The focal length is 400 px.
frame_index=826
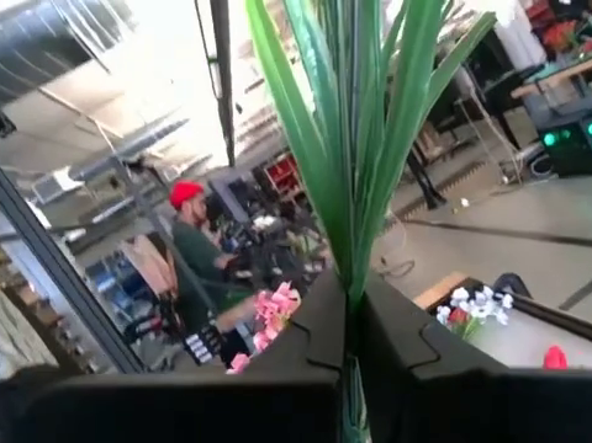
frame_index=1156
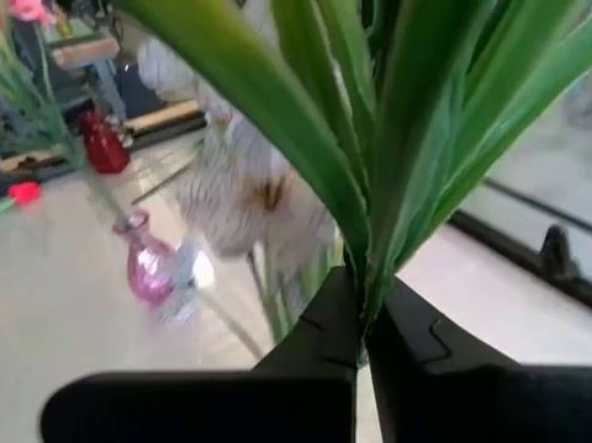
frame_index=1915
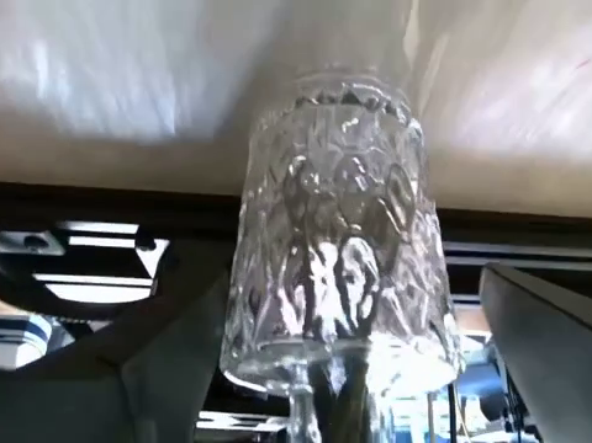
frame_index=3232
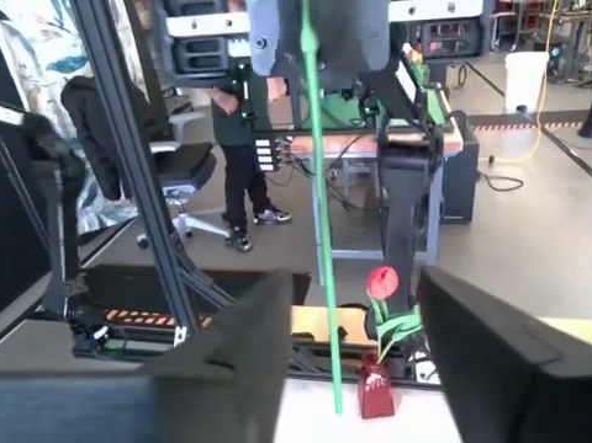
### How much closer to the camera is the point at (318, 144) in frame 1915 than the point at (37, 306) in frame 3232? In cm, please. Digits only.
233.4

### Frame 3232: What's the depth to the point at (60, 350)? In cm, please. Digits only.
208.3

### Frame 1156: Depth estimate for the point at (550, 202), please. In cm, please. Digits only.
175.4

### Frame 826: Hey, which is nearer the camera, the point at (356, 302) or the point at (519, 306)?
point at (356, 302)

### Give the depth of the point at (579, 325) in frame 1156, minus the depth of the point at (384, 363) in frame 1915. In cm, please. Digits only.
28.1

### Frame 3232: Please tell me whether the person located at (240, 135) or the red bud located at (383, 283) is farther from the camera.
person

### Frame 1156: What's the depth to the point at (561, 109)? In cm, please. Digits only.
245.9

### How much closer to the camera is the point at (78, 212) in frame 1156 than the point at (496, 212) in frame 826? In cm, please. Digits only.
281.9

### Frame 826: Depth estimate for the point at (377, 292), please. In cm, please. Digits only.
8.6

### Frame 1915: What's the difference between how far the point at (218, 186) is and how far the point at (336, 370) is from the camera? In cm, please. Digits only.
8.8

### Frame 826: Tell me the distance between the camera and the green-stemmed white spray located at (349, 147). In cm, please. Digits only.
9.1

